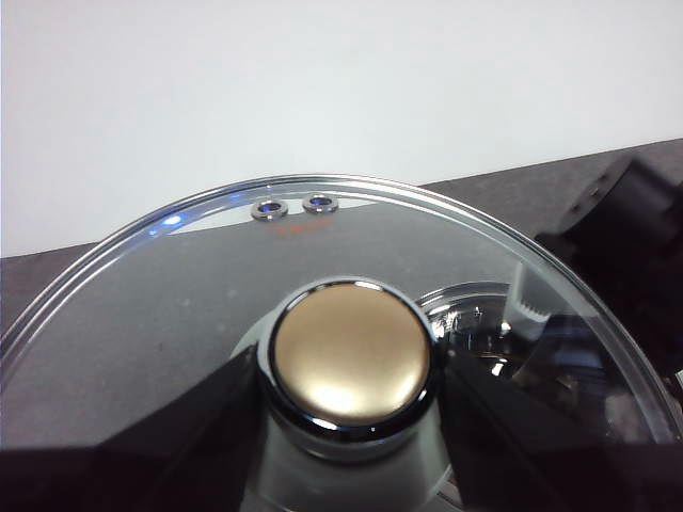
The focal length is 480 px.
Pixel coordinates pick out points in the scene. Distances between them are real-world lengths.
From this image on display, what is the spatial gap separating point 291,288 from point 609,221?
0.174 meters

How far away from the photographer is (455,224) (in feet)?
0.654

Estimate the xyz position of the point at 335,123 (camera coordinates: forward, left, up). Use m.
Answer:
(0.824, 0.023, 0.227)

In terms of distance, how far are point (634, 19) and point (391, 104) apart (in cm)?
44.7

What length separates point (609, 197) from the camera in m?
0.252

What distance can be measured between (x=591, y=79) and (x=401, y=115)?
361mm

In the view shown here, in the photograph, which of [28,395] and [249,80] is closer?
[28,395]

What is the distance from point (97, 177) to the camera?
790 mm

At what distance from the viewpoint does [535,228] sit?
2.578 feet

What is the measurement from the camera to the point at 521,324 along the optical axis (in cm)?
18.7

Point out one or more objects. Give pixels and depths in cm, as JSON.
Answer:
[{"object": "lid", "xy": [192, 309], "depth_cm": 17.6}]

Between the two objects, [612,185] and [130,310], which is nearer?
[130,310]

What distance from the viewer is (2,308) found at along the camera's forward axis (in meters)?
0.731

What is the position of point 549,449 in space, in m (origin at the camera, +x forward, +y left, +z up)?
(0.074, -0.030, -0.029)

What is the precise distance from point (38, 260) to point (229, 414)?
88.9 centimetres

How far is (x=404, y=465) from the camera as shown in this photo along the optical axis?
0.377 ft

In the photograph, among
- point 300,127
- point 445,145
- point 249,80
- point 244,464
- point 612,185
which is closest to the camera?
point 244,464

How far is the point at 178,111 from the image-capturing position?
2.484 feet
